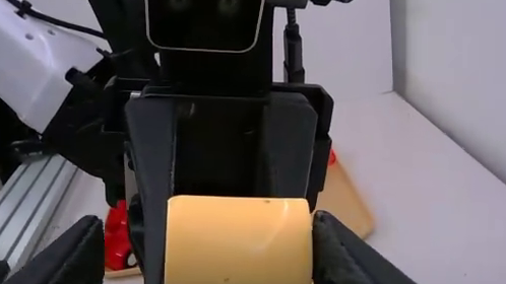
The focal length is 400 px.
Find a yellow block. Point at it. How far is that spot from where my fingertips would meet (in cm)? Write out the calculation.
Where the fingertips would meet: pixel (206, 234), depth: about 9.5 cm
Yellow block: pixel (238, 257), depth: about 8.6 cm
Forward = object depth - fingertip depth = 8.6 - 9.5 = -0.9 cm
Right of the fingertips: about 0.7 cm
Down from the fingertips: about 0.2 cm
Straight-line distance = sqrt(forward^2 + right^2 + down^2) = sqrt((-0.9)^2 + 0.7^2 + 0.2^2) = 1.2 cm
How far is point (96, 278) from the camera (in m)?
0.094
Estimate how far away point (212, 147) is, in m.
0.170
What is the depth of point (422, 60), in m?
0.760
